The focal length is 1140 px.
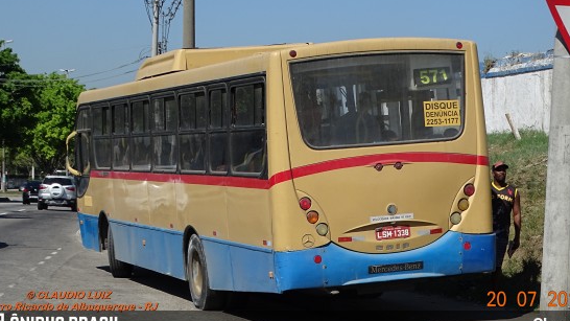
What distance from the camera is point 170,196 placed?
1552 centimetres

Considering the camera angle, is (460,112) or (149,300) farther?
(149,300)

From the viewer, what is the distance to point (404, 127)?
12.1 metres

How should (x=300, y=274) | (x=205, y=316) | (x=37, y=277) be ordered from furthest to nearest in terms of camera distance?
(x=37, y=277) > (x=205, y=316) > (x=300, y=274)

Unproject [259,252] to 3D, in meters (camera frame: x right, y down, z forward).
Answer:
(-0.27, 0.98, 12.20)

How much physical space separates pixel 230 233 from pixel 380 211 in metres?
2.13

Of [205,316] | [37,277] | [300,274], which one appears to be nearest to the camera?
[300,274]

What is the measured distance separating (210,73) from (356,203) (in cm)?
300

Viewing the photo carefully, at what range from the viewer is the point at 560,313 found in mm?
10588

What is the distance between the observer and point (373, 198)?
38.7 ft

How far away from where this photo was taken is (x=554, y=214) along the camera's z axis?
1068cm

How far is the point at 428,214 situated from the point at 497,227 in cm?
213

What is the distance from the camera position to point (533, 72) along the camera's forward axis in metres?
25.0

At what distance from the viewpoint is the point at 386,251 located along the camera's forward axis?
11.8 metres

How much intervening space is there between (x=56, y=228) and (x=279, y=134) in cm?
2608

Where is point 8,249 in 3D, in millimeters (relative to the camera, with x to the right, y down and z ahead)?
(-6171, 1983, 25500)

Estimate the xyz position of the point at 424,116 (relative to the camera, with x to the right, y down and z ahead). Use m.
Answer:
(1.49, -0.47, 12.18)

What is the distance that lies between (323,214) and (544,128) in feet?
45.9

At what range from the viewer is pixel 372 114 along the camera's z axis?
12012 mm

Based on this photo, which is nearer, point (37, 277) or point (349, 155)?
point (349, 155)

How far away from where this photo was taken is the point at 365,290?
39.0 feet

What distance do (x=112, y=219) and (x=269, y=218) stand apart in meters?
7.90

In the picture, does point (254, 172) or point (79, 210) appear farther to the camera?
point (79, 210)
